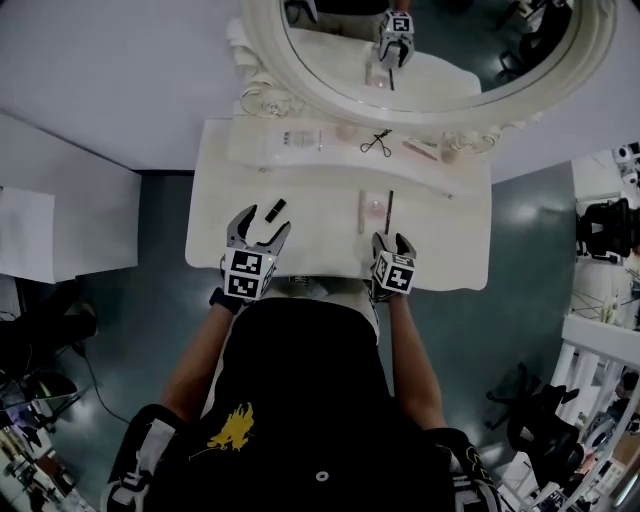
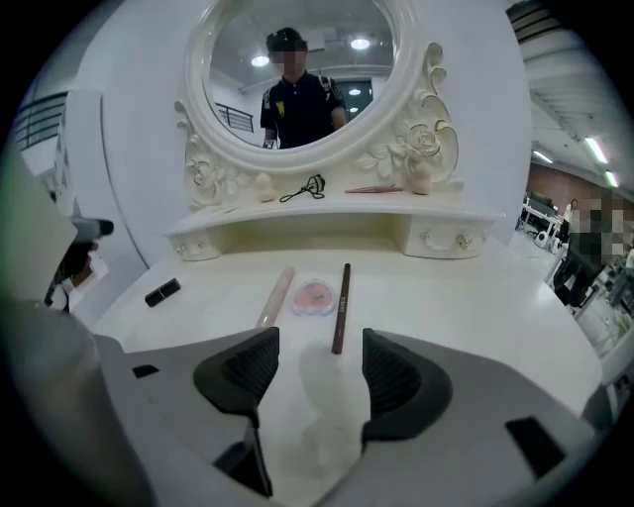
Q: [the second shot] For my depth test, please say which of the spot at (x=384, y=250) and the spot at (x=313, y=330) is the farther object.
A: Farther: the spot at (x=384, y=250)
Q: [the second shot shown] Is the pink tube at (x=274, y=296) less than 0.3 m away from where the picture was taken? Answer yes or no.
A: Yes
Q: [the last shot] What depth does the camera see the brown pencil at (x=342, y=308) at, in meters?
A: Its depth is about 0.16 m.
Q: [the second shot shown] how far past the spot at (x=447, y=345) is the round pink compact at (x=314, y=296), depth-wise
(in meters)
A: I'd say 0.07 m.
